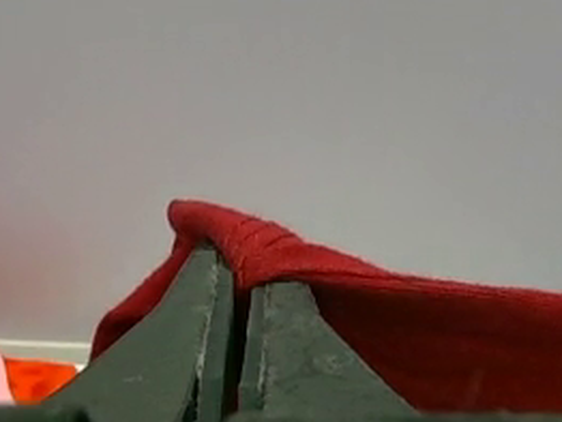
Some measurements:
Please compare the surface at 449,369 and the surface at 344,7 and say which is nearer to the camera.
the surface at 449,369
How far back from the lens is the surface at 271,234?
14.0 centimeters
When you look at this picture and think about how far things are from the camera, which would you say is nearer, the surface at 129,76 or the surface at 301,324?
the surface at 301,324
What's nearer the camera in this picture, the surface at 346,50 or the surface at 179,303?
the surface at 179,303
